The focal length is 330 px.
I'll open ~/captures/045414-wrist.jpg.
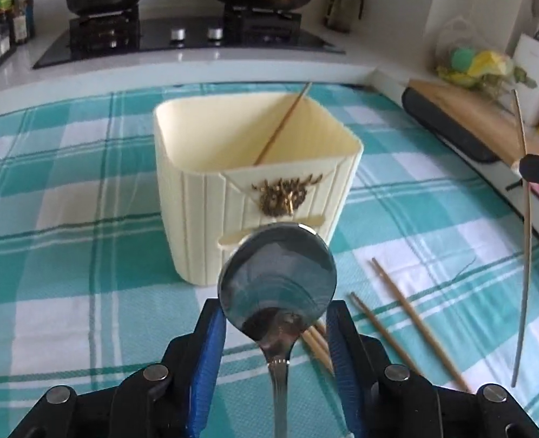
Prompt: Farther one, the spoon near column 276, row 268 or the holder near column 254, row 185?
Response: The holder.

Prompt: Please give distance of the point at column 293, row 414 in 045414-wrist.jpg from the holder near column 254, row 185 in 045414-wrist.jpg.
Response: ~17.3 cm.

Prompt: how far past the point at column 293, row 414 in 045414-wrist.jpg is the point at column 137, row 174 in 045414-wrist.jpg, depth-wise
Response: ~17.7 cm.

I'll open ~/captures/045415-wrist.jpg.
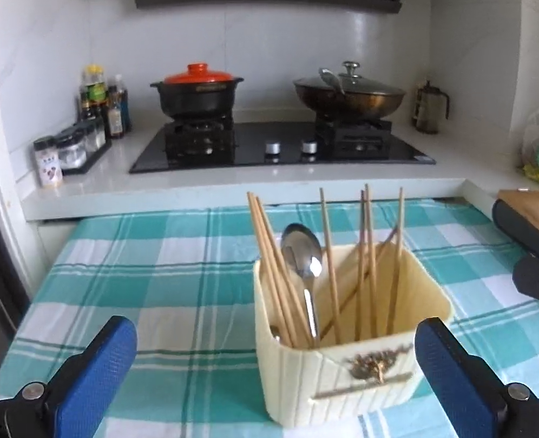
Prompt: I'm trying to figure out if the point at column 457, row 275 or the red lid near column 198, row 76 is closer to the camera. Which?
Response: The point at column 457, row 275.

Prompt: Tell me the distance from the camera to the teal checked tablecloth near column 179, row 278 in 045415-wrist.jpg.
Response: ~48.0 cm.

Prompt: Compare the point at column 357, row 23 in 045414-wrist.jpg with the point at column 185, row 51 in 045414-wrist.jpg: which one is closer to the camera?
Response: The point at column 185, row 51 in 045414-wrist.jpg.

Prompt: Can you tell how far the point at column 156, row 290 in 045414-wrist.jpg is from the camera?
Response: ~28.4 cm.

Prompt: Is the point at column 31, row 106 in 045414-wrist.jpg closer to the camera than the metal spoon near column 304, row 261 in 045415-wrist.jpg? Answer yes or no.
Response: No.

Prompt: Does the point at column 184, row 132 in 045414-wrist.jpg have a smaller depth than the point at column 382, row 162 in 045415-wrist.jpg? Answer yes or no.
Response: Yes.

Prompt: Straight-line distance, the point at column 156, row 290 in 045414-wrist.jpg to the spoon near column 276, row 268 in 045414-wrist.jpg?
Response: ~20.4 cm.

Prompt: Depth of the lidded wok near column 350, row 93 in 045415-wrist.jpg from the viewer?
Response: ~75.3 cm.

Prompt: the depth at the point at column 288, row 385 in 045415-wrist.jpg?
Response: ~23.9 cm.

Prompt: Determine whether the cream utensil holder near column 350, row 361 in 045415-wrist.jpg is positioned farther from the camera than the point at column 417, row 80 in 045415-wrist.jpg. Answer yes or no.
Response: No.

